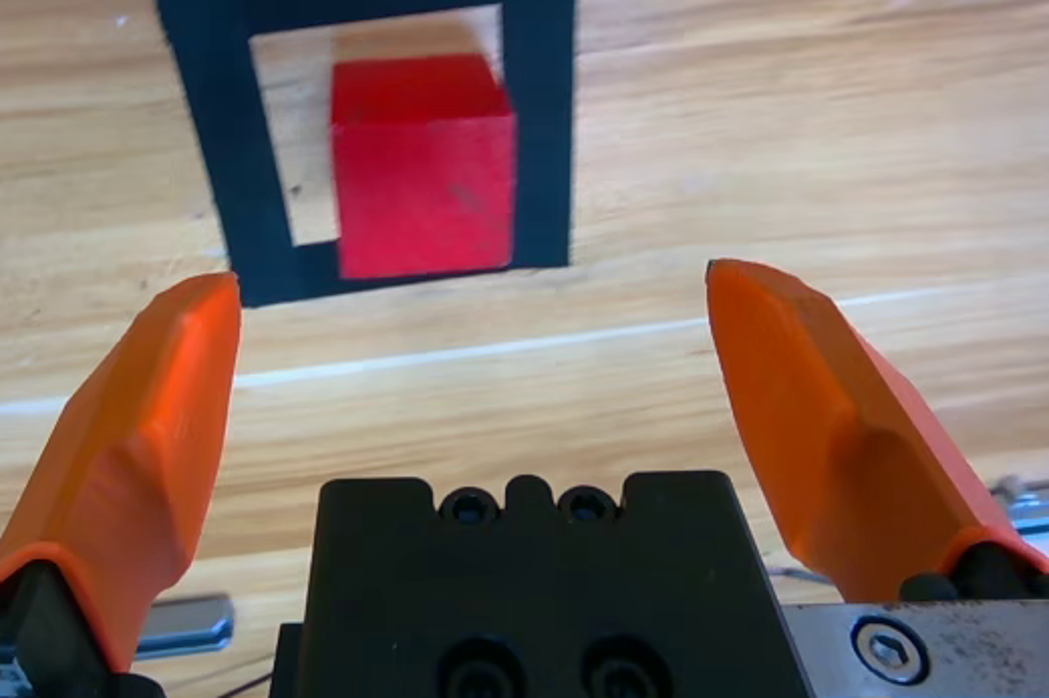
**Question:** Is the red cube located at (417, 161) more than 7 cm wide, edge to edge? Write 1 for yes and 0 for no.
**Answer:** 0

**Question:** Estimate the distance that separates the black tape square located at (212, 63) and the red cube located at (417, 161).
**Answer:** Approximately 6.5 cm

